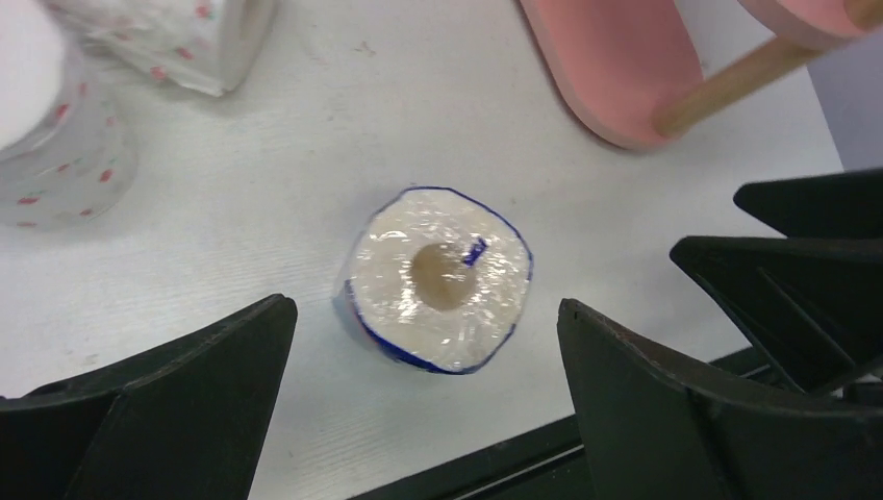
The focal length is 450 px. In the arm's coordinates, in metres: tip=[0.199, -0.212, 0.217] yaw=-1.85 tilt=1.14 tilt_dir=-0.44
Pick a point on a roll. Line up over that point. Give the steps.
Roll: at (437, 276)
Spot straight below the gripper: (369, 326)
Offset right in the picture ≈ 0.037 m
Offset up in the picture ≈ 0.029 m
Picture right, in the arm's axes = (cos(yaw), sin(yaw)) = (cos(-1.85), sin(-1.85)) = (-0.276, -0.961)
Picture up, in the arm's axes = (-sin(yaw), cos(yaw)) = (0.961, -0.276)
Move = offset right × picture right + offset up × picture up = 0.037 × (-0.276, -0.961) + 0.029 × (0.961, -0.276) = (0.018, -0.044) m
Goal = tip + move = (0.199, -0.212) + (0.018, -0.044) = (0.217, -0.256) m
Length of the move = √(0.018² + (-0.044)²) = 0.048 m
Lined up to begin with (within 0.02 m)? 0.048 ≥ 0.02, so no
